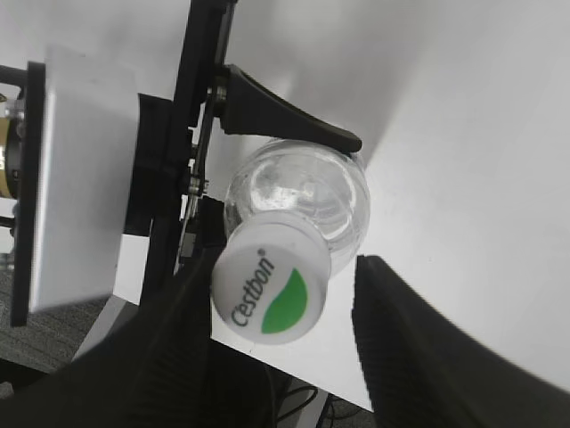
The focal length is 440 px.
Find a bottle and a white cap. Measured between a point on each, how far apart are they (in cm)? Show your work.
Bottle: at (276, 220), depth: about 12.1 cm
White cap: at (272, 271), depth: about 11.2 cm
Offset across the image: about 1.3 cm
Depth offset = 12.1 - 11.2 = 0.9 cm
Distance = sqrt(offset across the image^2 + depth offset^2) = sqrt(1.3^2 + 0.9^2) = 1.6 cm
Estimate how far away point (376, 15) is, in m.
0.250
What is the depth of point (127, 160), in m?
0.115
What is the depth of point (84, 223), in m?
0.114
